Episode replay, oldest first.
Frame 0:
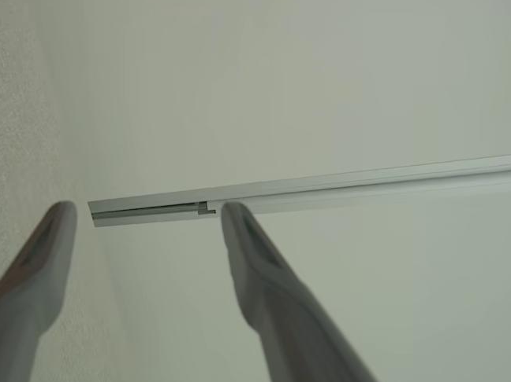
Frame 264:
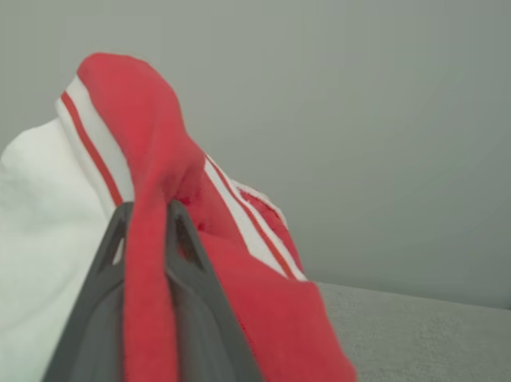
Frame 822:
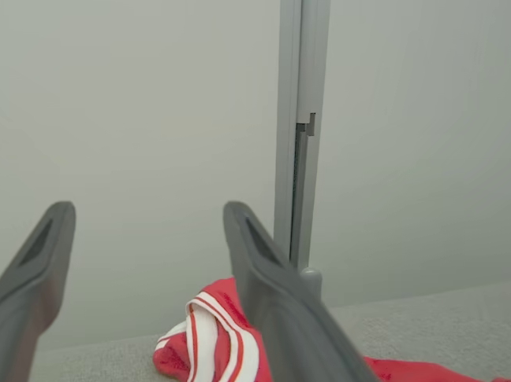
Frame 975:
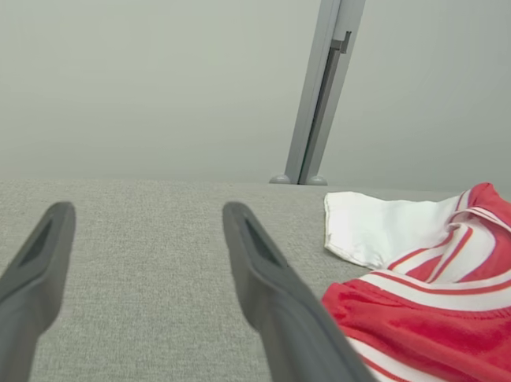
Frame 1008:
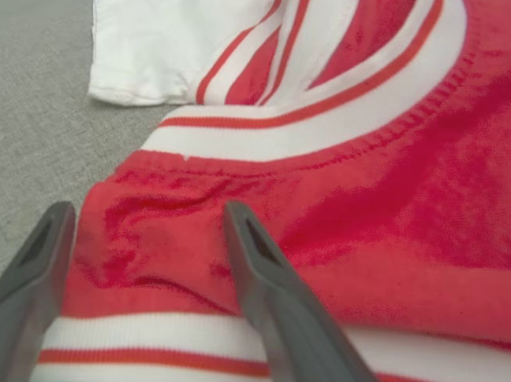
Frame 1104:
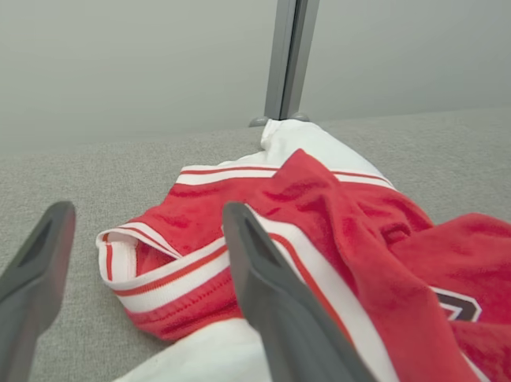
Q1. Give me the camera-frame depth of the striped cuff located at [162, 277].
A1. 0.173m

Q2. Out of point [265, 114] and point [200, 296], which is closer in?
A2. point [200, 296]

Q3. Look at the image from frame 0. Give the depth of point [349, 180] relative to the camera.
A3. 0.779m

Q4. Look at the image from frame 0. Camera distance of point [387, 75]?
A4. 0.692m

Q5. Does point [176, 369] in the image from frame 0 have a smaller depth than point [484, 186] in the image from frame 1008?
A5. no

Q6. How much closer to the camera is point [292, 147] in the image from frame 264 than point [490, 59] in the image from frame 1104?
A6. 0.204m

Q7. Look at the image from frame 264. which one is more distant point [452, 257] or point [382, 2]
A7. point [452, 257]

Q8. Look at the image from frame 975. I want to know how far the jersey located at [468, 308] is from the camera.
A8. 0.261m

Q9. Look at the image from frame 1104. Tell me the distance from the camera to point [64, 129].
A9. 0.599m

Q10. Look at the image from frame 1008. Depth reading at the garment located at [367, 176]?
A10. 0.116m

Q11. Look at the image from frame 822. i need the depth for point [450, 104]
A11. 0.653m

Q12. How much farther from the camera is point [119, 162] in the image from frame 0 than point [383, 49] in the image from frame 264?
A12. 0.202m

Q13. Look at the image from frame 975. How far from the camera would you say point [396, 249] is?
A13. 0.344m

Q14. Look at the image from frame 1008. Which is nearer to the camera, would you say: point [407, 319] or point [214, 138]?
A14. point [407, 319]

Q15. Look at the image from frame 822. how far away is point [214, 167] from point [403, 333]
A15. 0.310m

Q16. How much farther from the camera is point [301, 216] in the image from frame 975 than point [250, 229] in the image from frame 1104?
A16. 0.293m

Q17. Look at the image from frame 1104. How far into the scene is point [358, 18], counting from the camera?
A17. 0.649m

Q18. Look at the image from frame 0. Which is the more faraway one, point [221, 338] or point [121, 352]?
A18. point [221, 338]

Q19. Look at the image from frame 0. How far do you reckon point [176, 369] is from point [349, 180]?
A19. 0.614m

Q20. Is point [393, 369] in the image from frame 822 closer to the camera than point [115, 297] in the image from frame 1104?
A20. no

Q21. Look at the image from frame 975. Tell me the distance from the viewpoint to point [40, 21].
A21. 0.547m

